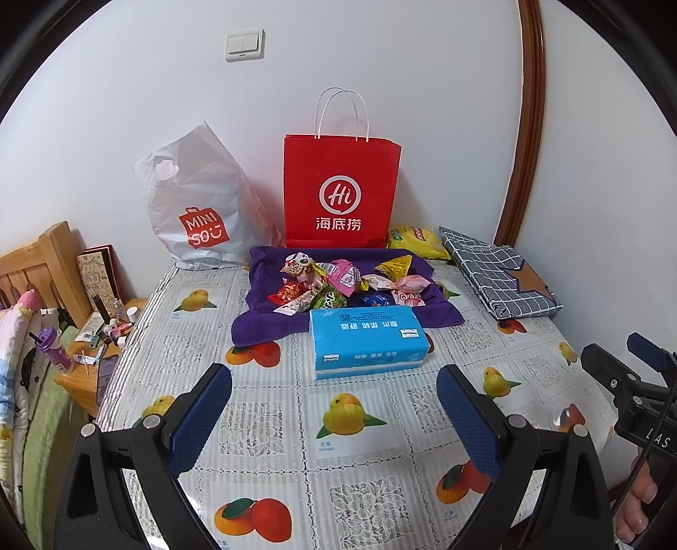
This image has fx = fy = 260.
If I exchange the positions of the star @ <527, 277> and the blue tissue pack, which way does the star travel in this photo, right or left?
Left.
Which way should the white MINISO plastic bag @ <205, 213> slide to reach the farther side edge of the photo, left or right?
Right.
